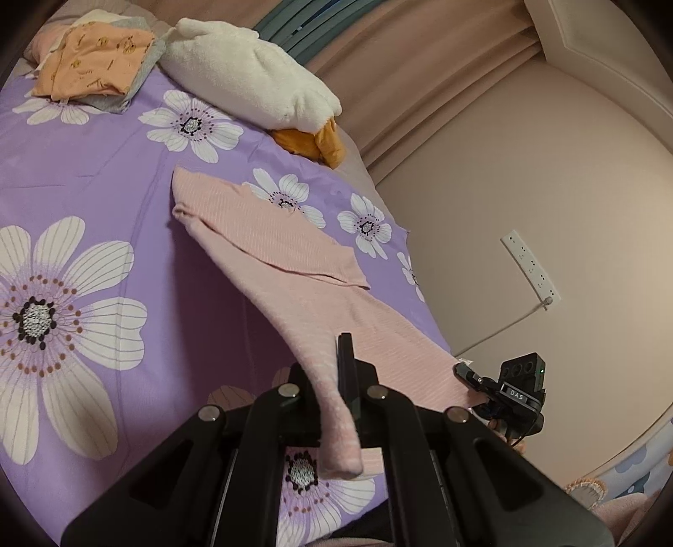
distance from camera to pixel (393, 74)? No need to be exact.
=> Around 112 centimeters.
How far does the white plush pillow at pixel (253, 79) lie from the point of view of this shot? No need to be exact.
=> Around 42 centimeters.
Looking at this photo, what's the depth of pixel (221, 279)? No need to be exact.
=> Around 31 centimeters.
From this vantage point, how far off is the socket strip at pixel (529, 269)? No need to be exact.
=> Around 94 centimeters.
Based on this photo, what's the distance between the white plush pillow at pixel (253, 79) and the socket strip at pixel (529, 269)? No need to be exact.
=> Around 125 centimeters.
